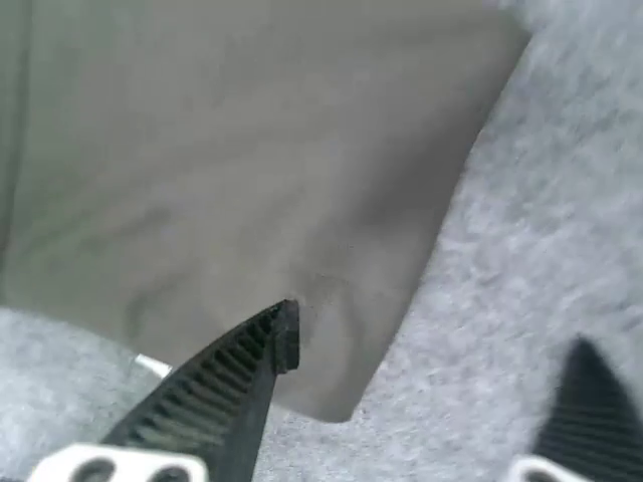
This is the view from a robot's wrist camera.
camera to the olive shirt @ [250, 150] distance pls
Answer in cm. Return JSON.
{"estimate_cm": 18.1}
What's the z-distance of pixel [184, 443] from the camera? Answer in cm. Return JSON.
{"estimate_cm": 7.9}
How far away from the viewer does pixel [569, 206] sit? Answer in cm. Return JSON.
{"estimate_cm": 18.2}
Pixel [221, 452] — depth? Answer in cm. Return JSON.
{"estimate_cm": 7.9}
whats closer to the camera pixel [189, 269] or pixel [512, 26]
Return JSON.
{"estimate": "pixel [512, 26]"}
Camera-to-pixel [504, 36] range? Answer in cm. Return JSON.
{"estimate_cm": 16.4}
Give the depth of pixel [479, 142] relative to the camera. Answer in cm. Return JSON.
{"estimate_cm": 17.5}
